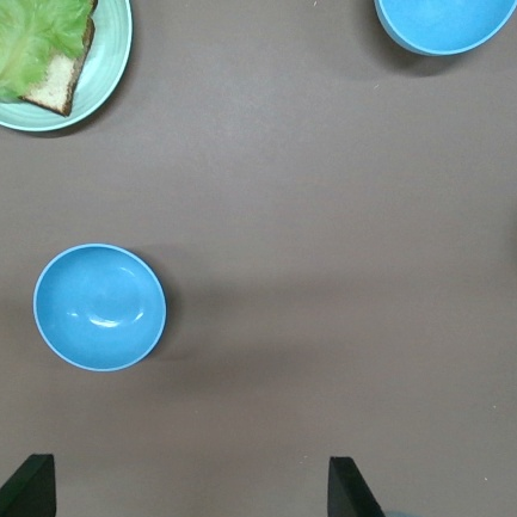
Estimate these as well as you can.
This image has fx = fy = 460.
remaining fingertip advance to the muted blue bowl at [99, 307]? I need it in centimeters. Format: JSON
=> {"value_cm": 34}
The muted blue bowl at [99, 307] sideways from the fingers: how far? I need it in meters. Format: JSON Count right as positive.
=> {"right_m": -0.13}
